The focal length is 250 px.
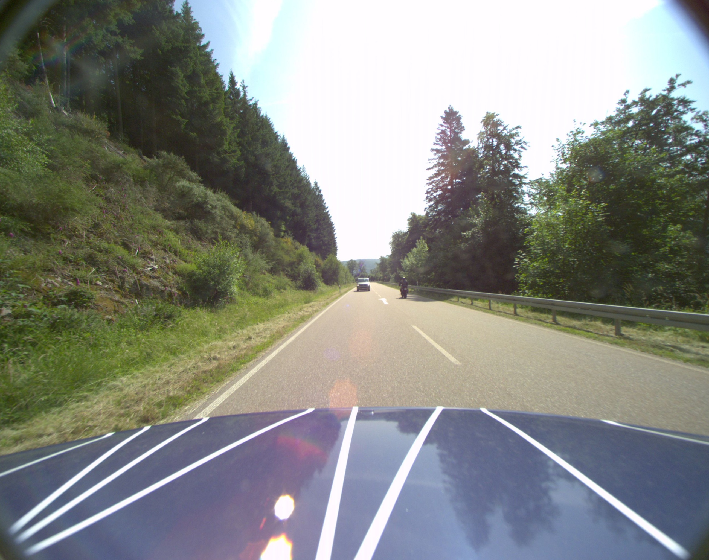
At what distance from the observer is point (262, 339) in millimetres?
7443

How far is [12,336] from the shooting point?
449cm

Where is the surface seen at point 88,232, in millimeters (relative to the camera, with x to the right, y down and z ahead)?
(-10458, -1959, 9740)

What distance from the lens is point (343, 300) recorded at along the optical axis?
67.8 feet

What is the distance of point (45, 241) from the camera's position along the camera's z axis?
26.2ft

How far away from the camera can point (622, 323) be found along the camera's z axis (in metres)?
5.83

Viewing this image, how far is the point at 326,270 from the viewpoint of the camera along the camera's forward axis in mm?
47162

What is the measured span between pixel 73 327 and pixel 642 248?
22.9 m

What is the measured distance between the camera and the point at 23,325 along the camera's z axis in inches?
197

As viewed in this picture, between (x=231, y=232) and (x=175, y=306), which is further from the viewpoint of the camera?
(x=231, y=232)

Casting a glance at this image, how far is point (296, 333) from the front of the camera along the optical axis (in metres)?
8.38

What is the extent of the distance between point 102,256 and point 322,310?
927cm

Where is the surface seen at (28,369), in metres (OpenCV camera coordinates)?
(-4.58, 1.22, 3.48)

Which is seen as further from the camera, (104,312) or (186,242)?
(186,242)

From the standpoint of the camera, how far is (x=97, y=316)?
22.4 ft

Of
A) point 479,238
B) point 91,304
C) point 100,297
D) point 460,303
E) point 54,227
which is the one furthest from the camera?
point 479,238

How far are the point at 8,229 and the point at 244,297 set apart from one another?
8105mm

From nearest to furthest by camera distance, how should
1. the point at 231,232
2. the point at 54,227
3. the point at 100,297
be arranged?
the point at 100,297 < the point at 54,227 < the point at 231,232

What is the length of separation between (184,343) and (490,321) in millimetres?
9658

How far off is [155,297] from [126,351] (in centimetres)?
414

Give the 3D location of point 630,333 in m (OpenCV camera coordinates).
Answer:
(7.83, 1.46, 7.10)

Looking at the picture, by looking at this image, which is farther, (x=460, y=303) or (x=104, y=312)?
(x=460, y=303)

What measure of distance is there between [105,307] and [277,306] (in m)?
7.18
